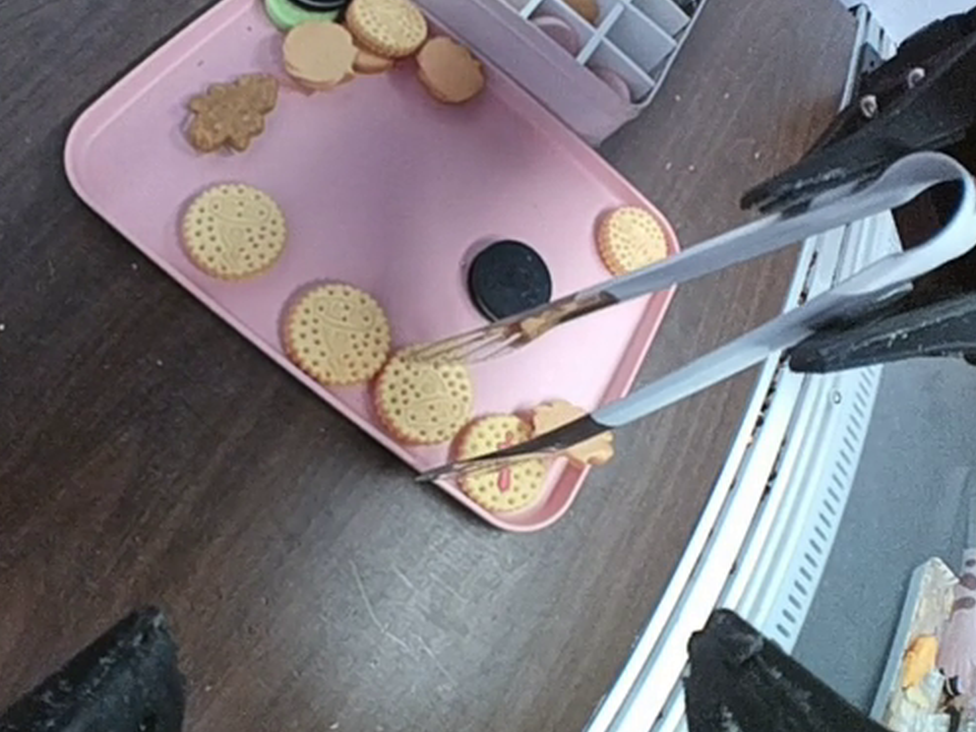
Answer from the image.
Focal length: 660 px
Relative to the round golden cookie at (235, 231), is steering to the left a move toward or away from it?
toward
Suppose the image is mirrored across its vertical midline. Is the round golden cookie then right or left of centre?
right
